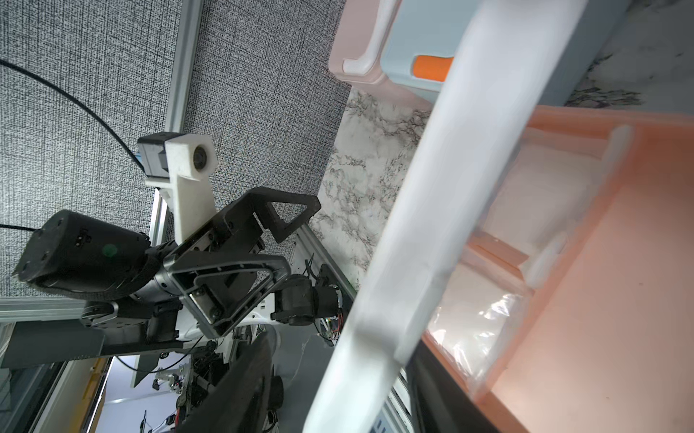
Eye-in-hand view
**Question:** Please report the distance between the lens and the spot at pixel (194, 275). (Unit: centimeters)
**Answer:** Roughly 18.5 centimeters.

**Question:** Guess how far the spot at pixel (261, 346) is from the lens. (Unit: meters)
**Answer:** The spot at pixel (261, 346) sits about 0.085 meters away.

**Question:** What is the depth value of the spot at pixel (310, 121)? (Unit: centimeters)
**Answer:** The depth is 72.5 centimeters.

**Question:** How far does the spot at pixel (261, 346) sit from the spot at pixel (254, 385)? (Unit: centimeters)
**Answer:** I'd say 1.1 centimeters.

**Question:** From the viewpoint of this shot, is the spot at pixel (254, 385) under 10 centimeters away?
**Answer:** yes

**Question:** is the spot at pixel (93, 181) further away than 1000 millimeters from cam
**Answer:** no

